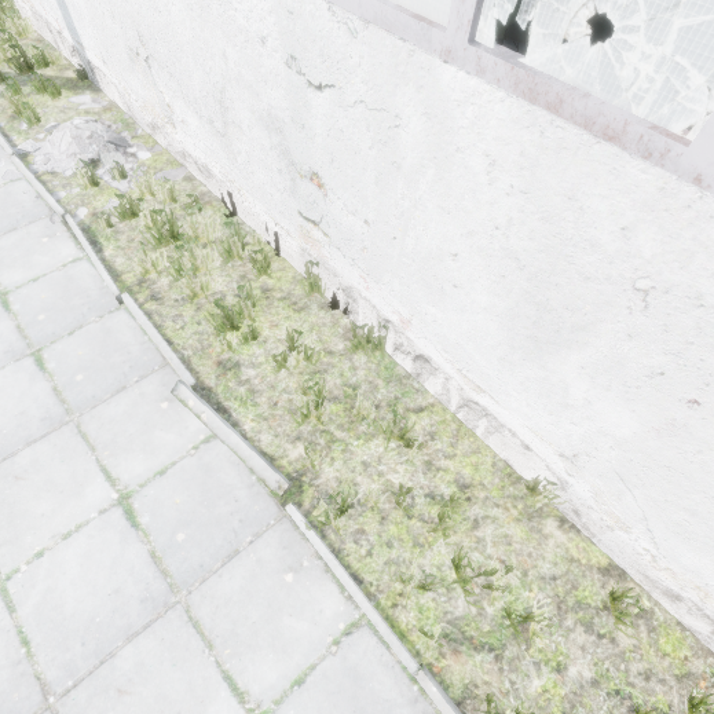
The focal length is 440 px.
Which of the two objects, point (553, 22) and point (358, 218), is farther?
point (553, 22)

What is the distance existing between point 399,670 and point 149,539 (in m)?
2.18

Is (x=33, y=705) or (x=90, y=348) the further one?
(x=90, y=348)

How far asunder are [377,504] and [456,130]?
2774 millimetres

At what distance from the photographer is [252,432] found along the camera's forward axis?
4.06 m

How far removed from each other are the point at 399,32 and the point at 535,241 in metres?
1.40

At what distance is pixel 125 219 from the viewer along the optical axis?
5599 millimetres

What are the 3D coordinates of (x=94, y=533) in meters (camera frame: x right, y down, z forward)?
(-2.17, 1.45, 3.48)

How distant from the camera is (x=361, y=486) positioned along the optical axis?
151 inches

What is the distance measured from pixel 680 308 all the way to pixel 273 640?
3312mm

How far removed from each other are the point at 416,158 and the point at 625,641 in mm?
3787

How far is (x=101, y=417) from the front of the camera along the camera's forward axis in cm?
407

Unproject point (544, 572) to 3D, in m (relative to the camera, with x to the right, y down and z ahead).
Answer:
(1.49, 1.74, 3.51)

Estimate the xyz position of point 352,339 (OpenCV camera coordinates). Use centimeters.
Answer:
(-6, -18, 473)

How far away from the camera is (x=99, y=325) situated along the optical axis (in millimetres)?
4670

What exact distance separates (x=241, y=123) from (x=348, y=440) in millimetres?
3280

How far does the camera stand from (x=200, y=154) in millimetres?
5641

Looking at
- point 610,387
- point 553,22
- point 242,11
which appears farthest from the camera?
point 553,22

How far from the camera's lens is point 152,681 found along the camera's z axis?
9.69 feet

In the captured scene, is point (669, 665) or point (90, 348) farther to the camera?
point (90, 348)

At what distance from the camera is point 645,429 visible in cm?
267

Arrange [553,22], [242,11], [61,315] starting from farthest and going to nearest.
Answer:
1. [553,22]
2. [61,315]
3. [242,11]

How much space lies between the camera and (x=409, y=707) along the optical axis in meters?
2.96
